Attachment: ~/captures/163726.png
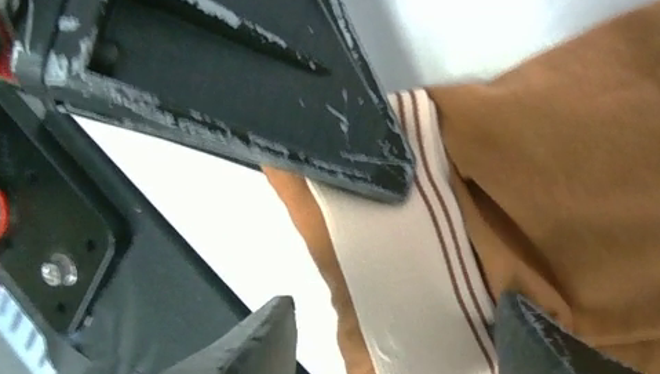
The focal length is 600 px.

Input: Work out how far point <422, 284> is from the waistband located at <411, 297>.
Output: 4 mm.
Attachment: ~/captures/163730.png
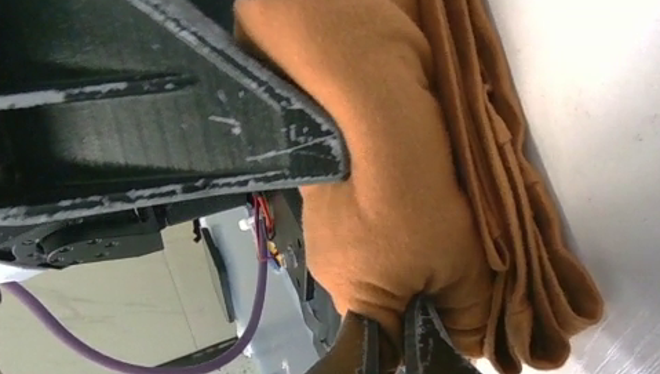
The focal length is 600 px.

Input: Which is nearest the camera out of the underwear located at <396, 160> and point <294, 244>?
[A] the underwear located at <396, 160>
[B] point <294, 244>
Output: A
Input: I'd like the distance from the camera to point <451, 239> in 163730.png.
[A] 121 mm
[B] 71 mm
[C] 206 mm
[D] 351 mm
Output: A
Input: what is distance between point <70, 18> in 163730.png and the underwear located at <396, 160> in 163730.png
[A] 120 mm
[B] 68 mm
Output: B
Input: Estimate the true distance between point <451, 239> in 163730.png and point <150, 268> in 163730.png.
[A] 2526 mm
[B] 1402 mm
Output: A
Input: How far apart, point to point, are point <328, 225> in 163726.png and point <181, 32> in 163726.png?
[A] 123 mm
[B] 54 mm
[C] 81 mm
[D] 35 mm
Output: B
